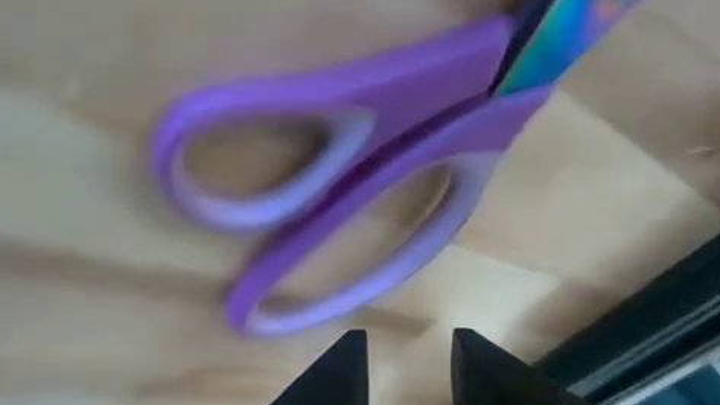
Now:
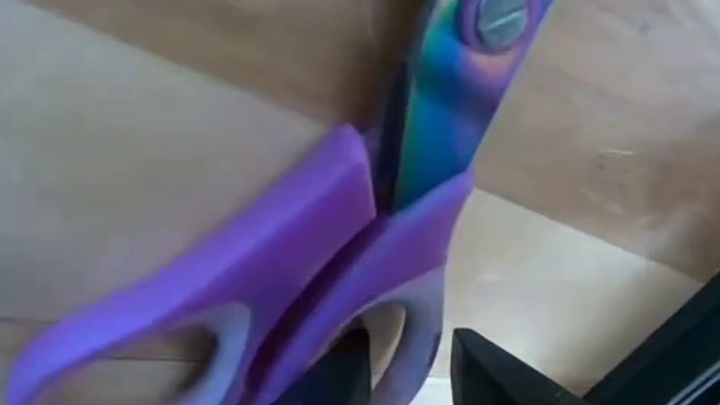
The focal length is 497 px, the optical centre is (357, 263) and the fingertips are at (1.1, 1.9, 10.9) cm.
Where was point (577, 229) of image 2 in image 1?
[641, 148]
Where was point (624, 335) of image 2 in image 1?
[656, 257]
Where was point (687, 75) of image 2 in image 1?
out of view
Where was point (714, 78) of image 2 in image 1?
out of view
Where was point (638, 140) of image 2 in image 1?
[708, 80]
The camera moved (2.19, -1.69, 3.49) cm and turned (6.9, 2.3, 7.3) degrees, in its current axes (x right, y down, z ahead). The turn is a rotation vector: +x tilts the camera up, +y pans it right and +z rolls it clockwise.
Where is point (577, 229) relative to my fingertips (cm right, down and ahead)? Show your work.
Match in image 1: (641, 148)
Lens distortion: small
Corrected for the turn = (641, 148) rotated by (-6.9, -2.3, -7.3) degrees = (596, 179)
Disparity in y = 179 - 229 = -50 px
Pixels from centre = 179 - 263 = -84 px
Depth = (focal length * move down - pixels from centre * move ahead) / disparity = (497 * (-1.69) - (-84) * 3.49) / (-50) = (-839.93 - (-293.16)) / (-50) = -546.77 / (-50) = 10.9 cm
Right of the camera = (x - centre x) * depth / focal length = (577 - 357) * 10.9 / 497 = 4.8 cm
Down from the camera = (y - centre y) * depth / focal length = (229 - 263) * 10.9 / 497 = -0.7 cm
From the fingertips = (right, down, depth) - fingertips = (4.8, -0.7, 10.9) - (1.1, 1.9, 10.9) = (3.7, -2.6, 0.0) cm
Between the fingers? no
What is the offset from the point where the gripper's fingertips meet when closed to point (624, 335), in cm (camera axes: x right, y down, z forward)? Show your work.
Match in image 1: (656, 257)
Lens distortion: small
Corrected for the turn = (656, 257) rotated by (-6.9, -2.3, -7.3) degrees = (631, 280)
Disparity in y = 280 - 335 = -55 px
Pixels from centre = 280 - 263 = 17 px
Depth = (focal length * move down - pixels from centre * move ahead) / disparity = (497 * (-1.69) - 17 * 3.49) / (-55) = (-839.93 - 59.33) / (-55) = -899.26 / (-55) = 16.4 cm
Right of the camera = (x - centre x) * depth / focal length = (624 - 357) * 16.4 / 497 = 8.8 cm
Down from the camera = (y - centre y) * depth / focal length = (335 - 263) * 16.4 / 497 = 2.4 cm
From the fingertips = (right, down, depth) - fingertips = (8.8, 2.4, 16.4) - (1.1, 1.9, 10.9) = (7.7, 0.5, 5.5) cm
Between the fingers? no
